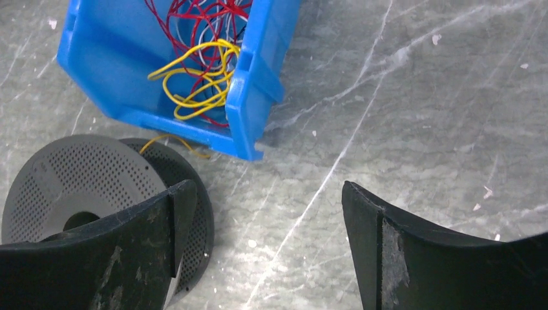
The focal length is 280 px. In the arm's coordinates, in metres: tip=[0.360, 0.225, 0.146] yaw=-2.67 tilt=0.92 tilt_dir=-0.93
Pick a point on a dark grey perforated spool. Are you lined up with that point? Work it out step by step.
Dark grey perforated spool: at (174, 169)
Spot straight below the gripper: (302, 176)
Error right in the picture ≈ -0.137 m
Error up in the picture ≈ 0.006 m
Picture right, in the arm's axes = (cos(yaw), sin(yaw)) = (cos(-2.67), sin(-2.67)) = (-0.891, -0.454)
Picture up, in the arm's axes = (-sin(yaw), cos(yaw)) = (0.454, -0.891)
Move = error right × picture right + error up × picture up = -0.137 × (-0.891, -0.454) + 0.006 × (0.454, -0.891) = (0.125, 0.057) m
Goal = tip + move = (0.360, 0.225) + (0.125, 0.057) = (0.485, 0.282) m
Length of the move = √(0.125² + 0.057²) = 0.137 m
Lined up (within 0.02 m)? 0.137 ≥ 0.02, so no
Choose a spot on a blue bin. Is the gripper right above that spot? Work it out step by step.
Blue bin: at (115, 45)
Spot straight below the gripper: (302, 176)
Error right in the picture ≈ -0.150 m
Error up in the picture ≈ 0.113 m
Picture right, in the arm's axes = (cos(yaw), sin(yaw)) = (cos(-2.67), sin(-2.67)) = (-0.891, -0.454)
Picture up, in the arm's axes = (-sin(yaw), cos(yaw)) = (0.454, -0.891)
Move = error right × picture right + error up × picture up = -0.150 × (-0.891, -0.454) + 0.113 × (0.454, -0.891) = (0.185, -0.033) m
Goal = tip + move = (0.360, 0.225) + (0.185, -0.033) = (0.545, 0.192) m
Length of the move = √(0.185² + (-0.033)²) = 0.188 m
Lined up (within 0.02 m)? 0.188 ≥ 0.02, so no
